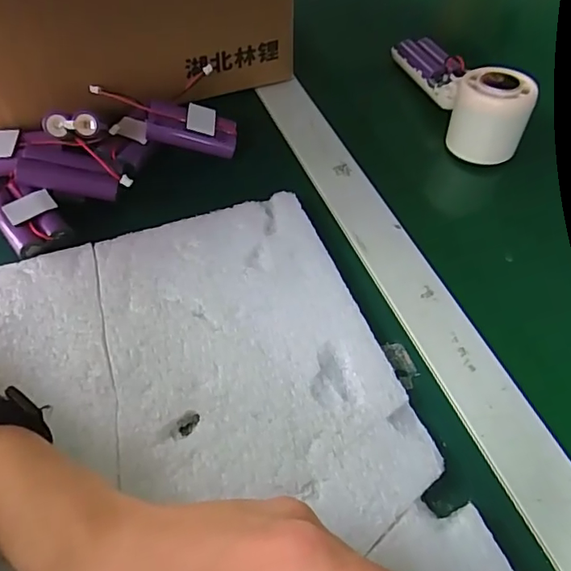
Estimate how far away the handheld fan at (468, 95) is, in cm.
42.4
